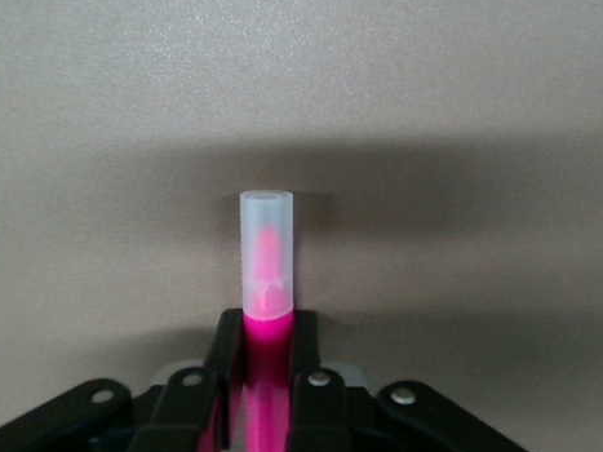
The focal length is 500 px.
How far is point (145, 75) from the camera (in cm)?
14.7
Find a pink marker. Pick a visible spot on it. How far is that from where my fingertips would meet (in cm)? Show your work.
Where the fingertips would meet: at (267, 343), depth ≈ 16.4 cm
Pink marker: at (266, 212), depth ≈ 13.8 cm
Ahead = object depth − fingertip depth = 13.8 − 16.4 = -2.6 cm
Right of the fingertips ≈ 0.2 cm
Down from the fingertips ≈ -4.6 cm
Total distance = √(ahead² + right² + down²) = √((-2.6)² + 0.2² + (-4.6)²) = 5.3 cm
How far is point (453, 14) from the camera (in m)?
0.143
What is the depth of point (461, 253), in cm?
15.2
